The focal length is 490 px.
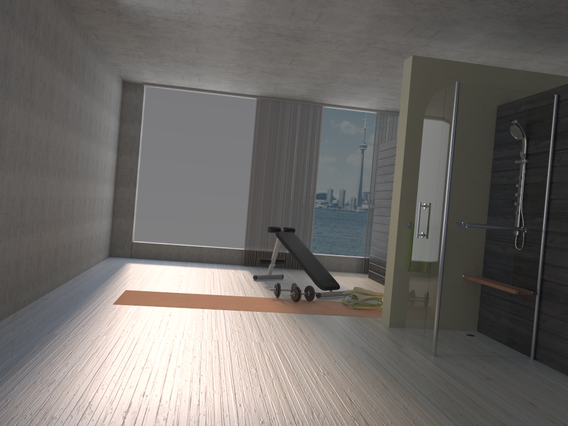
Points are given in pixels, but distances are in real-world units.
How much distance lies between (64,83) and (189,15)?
138cm

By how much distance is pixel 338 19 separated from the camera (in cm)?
446

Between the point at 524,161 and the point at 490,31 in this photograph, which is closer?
the point at 524,161

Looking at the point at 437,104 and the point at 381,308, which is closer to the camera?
the point at 437,104

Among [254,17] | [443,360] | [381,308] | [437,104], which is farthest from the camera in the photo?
[381,308]

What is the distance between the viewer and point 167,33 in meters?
5.23

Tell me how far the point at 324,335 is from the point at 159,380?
1.64 m

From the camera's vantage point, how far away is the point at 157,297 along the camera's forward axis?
5023 mm

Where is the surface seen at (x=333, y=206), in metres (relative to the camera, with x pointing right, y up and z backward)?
(3.86, 0.50, -38.24)

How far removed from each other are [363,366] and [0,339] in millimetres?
2428

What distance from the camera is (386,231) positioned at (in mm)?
7242

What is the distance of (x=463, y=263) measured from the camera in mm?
3729

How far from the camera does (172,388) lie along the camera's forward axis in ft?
8.80

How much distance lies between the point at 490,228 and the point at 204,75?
4602 millimetres

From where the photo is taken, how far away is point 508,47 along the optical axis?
15.8 feet

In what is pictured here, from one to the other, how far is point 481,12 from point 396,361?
114 inches

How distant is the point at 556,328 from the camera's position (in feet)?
11.9

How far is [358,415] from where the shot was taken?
2522 millimetres

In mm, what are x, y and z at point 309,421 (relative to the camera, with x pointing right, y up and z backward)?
(126, -1020, -2402)

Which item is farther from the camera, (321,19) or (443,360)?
(321,19)

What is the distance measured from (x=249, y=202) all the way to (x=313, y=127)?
5.38ft

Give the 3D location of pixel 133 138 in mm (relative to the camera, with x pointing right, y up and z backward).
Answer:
(-2379, 1170, -7771)

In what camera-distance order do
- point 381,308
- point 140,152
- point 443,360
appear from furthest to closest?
point 140,152 > point 381,308 > point 443,360
